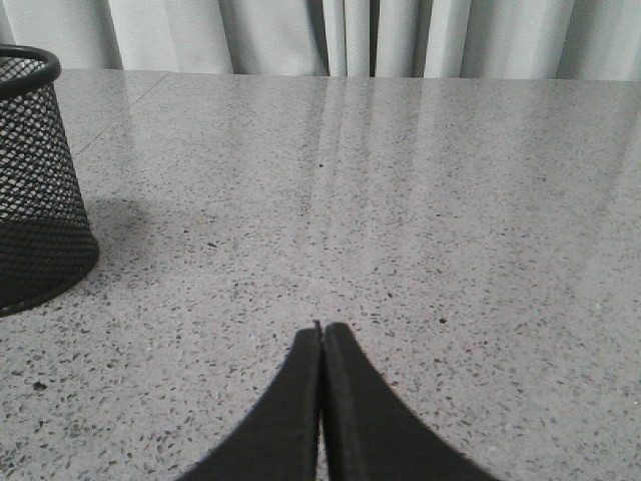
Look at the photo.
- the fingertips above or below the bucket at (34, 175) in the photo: below
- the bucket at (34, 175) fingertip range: 16.2 cm
